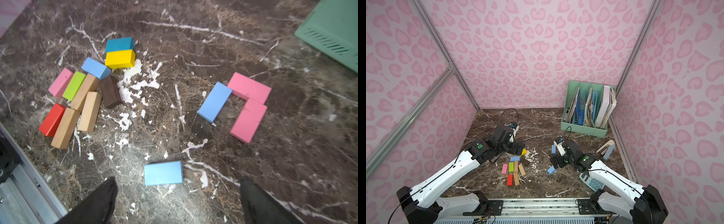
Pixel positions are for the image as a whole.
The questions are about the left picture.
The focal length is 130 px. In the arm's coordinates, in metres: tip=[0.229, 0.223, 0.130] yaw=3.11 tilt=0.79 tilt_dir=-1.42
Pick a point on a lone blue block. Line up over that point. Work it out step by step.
Lone blue block: pixel (163, 172)
Spot straight below the gripper: (191, 169)
Error right in the picture ~ -0.042 m
Error up in the picture ~ -0.005 m
Picture right, in the arm's axes = (cos(yaw), sin(yaw)) = (cos(3.11), sin(3.11)) = (-1.000, 0.032)
Picture up, in the arm's axes = (-sin(yaw), cos(yaw)) = (-0.032, -1.000)
Move = error right * picture right + error up * picture up = -0.042 * (-1.000, 0.032) + (-0.005) * (-0.032, -1.000) = (0.042, 0.004) m
Target = tip + move = (0.229, 0.223) + (0.042, 0.004) = (0.271, 0.227) m
Distance to move = sqrt(0.042**2 + 0.004**2) = 0.042 m
Already lined up (within 0.02 m)? 0.042 >= 0.02, so no
